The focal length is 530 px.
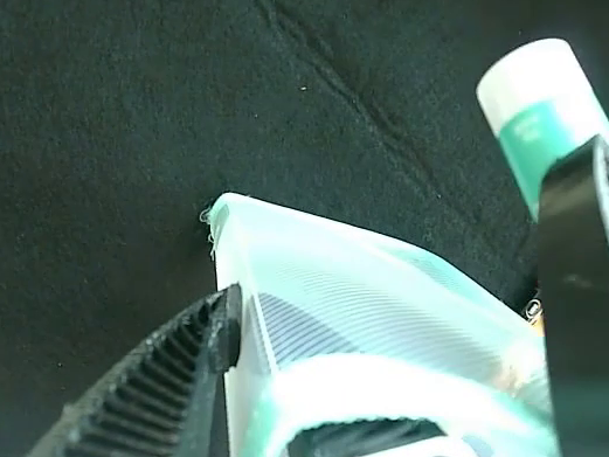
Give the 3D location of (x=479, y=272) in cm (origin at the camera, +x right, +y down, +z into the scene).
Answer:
(9.7, 2.5, 29.1)

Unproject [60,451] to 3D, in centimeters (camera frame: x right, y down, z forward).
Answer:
(-3.8, 3.5, 8.2)

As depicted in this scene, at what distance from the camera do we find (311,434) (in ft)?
0.280

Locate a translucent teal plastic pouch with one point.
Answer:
(383, 314)

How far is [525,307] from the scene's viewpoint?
11.18 inches

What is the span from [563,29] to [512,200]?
114 millimetres

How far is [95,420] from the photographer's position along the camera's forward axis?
89mm

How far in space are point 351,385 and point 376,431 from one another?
0.010 m

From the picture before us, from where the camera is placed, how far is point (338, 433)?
8.5cm

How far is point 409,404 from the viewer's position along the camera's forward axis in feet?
0.295

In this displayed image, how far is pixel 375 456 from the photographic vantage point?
77mm

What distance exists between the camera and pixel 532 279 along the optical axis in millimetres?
287

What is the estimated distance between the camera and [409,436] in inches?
3.30
